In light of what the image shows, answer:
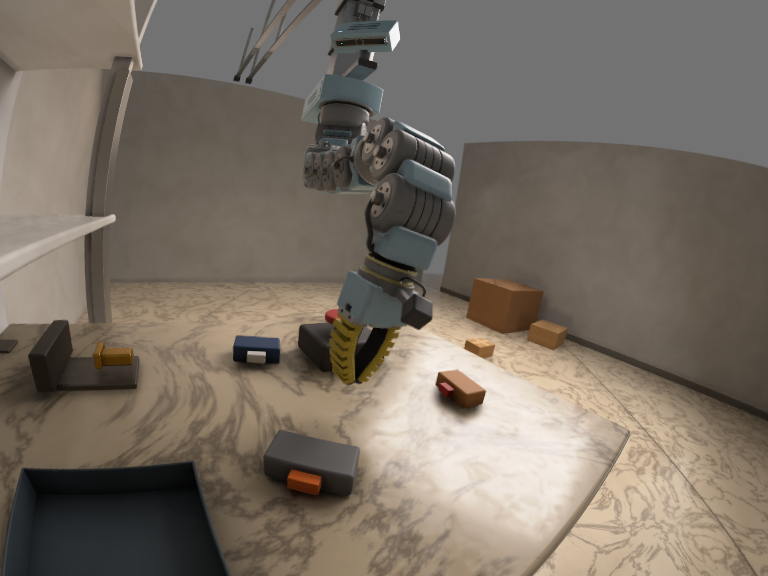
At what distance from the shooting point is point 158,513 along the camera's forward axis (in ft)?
0.605

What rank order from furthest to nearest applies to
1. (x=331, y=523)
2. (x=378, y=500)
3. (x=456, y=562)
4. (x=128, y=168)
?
(x=128, y=168) > (x=378, y=500) > (x=331, y=523) > (x=456, y=562)

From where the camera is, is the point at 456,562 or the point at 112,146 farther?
the point at 112,146

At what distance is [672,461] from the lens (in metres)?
1.256

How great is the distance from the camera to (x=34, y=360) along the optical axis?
22.9cm

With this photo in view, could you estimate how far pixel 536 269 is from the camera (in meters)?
4.055

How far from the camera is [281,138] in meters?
3.804

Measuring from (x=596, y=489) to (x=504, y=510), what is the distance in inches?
5.58

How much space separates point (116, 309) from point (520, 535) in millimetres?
3318

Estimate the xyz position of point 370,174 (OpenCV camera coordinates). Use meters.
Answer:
(-0.020, -0.167, 0.460)

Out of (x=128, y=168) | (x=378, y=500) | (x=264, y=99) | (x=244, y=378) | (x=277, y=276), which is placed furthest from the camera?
(x=277, y=276)

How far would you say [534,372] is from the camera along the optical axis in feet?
8.408

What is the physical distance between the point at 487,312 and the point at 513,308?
1.078ft

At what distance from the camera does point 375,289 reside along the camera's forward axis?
34.6cm

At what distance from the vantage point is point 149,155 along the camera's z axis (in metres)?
2.885

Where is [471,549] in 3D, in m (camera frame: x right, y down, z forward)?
(0.077, 0.231, 0.217)

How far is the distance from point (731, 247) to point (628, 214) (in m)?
1.340

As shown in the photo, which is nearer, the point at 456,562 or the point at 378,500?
the point at 456,562

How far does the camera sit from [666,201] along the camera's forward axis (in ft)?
8.511

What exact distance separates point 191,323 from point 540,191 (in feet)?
14.484

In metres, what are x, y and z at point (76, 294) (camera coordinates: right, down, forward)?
(-2.554, 0.054, 1.860)

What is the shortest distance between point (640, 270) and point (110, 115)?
4349mm
